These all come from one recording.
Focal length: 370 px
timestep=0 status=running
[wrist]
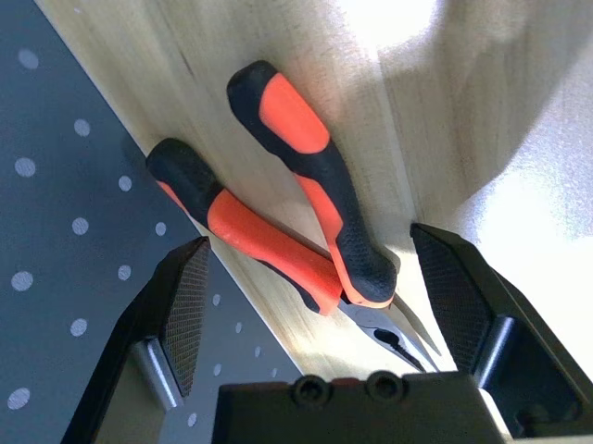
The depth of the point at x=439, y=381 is 7 cm.
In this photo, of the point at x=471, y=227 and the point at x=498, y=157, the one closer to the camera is the point at x=498, y=157.
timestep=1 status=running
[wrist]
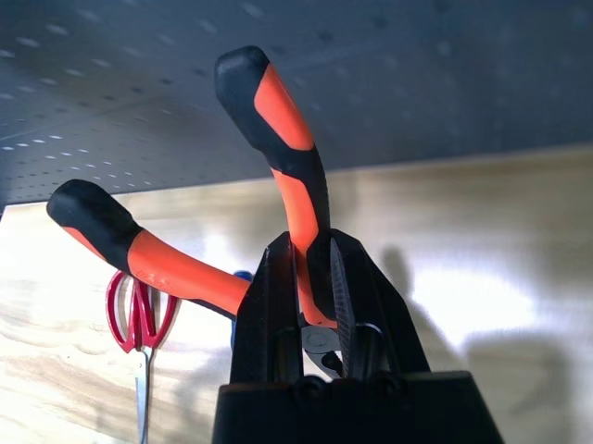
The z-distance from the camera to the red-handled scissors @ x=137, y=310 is 37 cm.
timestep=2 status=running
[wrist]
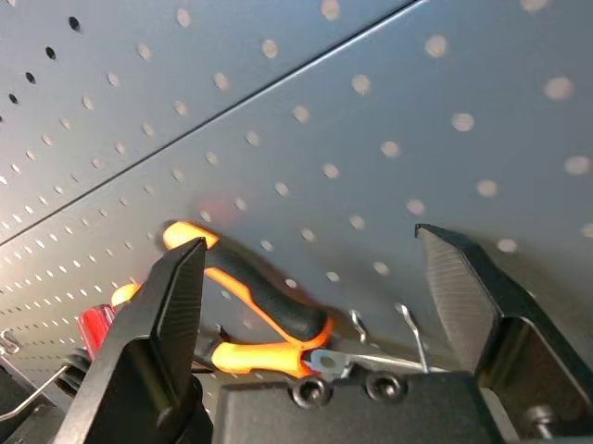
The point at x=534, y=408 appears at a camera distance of 7 cm.
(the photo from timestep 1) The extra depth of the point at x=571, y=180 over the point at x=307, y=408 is 17 cm.
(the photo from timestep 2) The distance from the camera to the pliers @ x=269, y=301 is 17 cm.
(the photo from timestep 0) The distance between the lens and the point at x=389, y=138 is 12 cm.
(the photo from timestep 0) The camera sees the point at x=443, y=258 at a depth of 11 cm.
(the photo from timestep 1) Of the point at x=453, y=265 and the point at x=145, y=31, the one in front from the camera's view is the point at x=145, y=31.
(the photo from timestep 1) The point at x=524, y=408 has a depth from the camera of 21 cm.
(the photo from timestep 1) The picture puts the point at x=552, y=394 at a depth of 21 cm.
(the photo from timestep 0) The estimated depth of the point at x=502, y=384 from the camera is 9 cm.
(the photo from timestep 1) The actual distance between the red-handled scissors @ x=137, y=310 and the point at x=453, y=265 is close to 30 cm.
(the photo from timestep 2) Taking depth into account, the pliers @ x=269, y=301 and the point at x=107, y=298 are 16 cm apart.
